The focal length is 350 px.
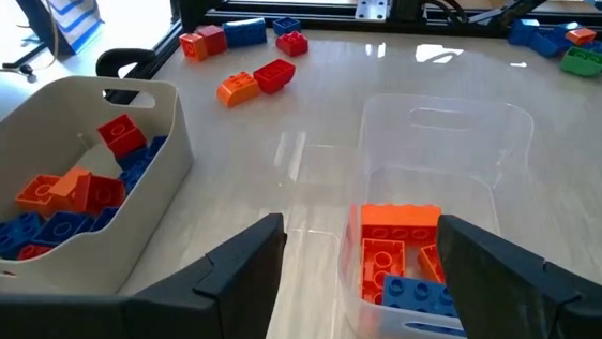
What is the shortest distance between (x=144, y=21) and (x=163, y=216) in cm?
285.5

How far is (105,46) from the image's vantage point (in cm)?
248.6

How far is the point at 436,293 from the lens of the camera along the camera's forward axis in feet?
0.692

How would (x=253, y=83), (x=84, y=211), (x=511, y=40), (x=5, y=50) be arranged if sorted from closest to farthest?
(x=84, y=211) < (x=253, y=83) < (x=511, y=40) < (x=5, y=50)

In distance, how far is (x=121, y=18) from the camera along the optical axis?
2.756m

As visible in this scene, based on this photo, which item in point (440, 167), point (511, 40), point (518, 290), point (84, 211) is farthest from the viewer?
point (511, 40)

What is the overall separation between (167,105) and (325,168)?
0.555 ft

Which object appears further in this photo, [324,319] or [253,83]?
[253,83]

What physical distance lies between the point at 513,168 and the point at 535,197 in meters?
0.037

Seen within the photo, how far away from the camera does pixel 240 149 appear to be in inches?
15.33

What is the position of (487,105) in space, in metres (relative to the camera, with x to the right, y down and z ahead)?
(0.163, -0.056, 0.293)

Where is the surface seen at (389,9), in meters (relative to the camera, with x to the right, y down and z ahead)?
(0.150, -0.272, 0.581)

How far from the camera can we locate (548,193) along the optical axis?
31.9 cm

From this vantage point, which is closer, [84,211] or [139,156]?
[84,211]

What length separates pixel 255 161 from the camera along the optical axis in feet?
1.232

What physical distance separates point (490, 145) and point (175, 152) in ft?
0.968

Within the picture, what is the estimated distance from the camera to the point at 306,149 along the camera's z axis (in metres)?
0.383

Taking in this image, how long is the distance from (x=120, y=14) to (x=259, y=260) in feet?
10.901

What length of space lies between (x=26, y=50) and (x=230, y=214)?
2.933 metres

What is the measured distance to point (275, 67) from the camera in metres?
0.462

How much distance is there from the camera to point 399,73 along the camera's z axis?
1.567 ft

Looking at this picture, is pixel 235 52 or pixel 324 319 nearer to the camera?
pixel 324 319

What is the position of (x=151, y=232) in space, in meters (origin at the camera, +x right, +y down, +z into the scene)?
(-0.132, 0.056, 0.312)
